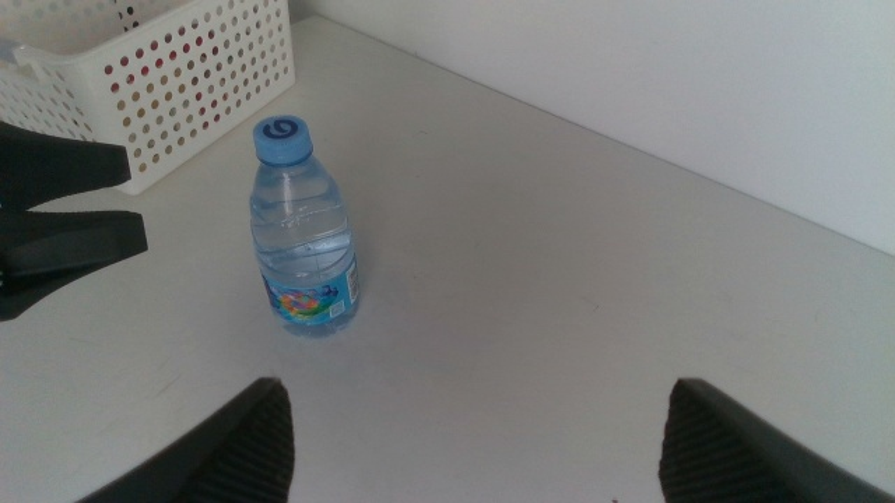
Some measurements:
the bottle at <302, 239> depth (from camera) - 38.9 centimeters
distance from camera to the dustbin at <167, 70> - 54.4 centimeters
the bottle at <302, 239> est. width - 6.0 centimeters
